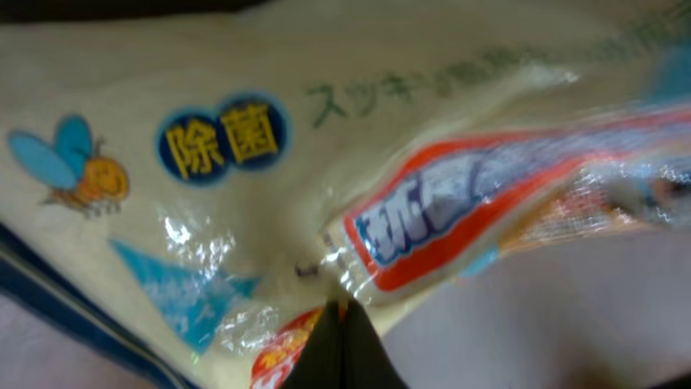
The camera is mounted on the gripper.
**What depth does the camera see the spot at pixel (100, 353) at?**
0.127 m

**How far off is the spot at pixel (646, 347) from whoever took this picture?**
0.283 m

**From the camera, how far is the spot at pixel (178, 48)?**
0.092 m

